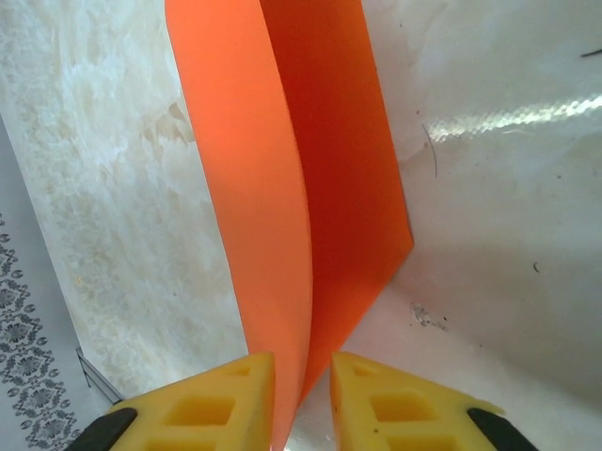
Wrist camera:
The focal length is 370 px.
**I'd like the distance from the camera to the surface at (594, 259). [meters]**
Depth: 0.076 m.

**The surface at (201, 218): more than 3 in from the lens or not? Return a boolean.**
true

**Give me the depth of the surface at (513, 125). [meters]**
0.079 m.

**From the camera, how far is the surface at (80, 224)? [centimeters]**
The surface at (80, 224) sits about 36.4 cm away.

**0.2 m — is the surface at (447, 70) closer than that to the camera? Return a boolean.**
true

